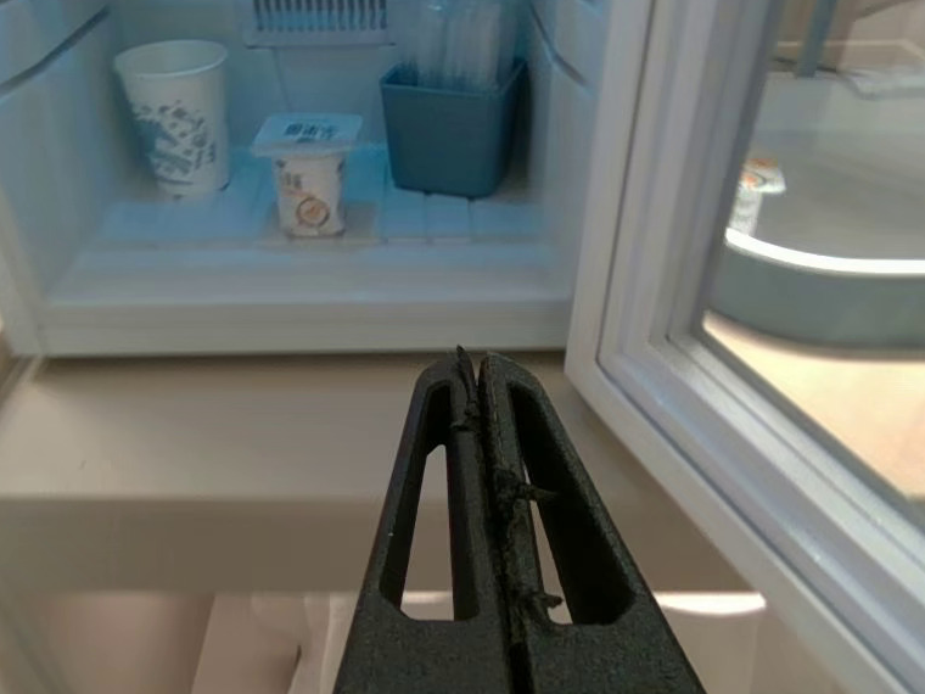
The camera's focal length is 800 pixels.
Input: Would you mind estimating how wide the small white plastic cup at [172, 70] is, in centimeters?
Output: 5.7
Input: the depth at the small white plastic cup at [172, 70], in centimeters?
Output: 54.0
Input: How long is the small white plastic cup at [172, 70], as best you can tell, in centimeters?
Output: 10.0
